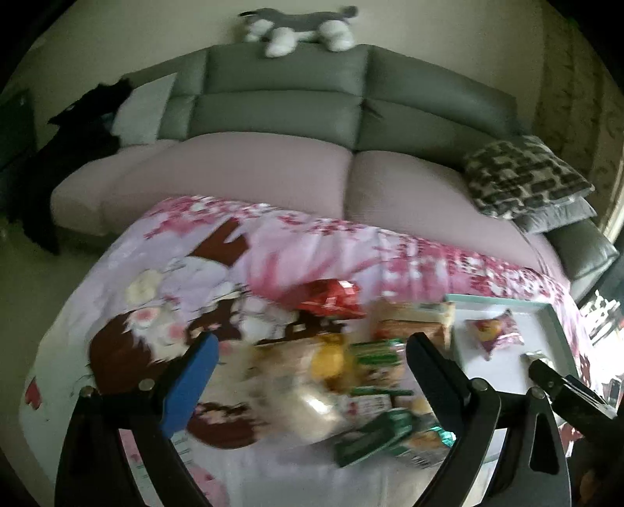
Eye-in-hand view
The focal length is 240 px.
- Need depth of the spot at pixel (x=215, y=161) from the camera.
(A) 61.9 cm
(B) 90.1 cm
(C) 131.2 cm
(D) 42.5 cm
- (A)
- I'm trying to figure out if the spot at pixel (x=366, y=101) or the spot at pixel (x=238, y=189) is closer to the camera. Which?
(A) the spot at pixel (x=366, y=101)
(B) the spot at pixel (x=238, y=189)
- (B)
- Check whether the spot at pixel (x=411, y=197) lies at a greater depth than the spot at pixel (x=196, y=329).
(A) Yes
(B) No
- (A)
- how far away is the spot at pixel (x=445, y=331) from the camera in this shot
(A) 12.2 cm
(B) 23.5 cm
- (B)
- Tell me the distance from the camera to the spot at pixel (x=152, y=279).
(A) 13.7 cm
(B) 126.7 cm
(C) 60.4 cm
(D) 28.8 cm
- (D)
